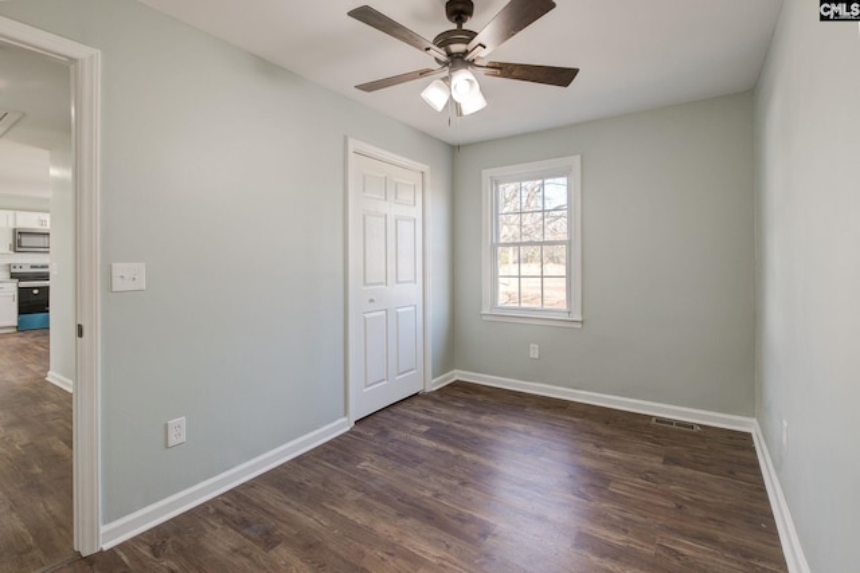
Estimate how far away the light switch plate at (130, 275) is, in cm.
187.1
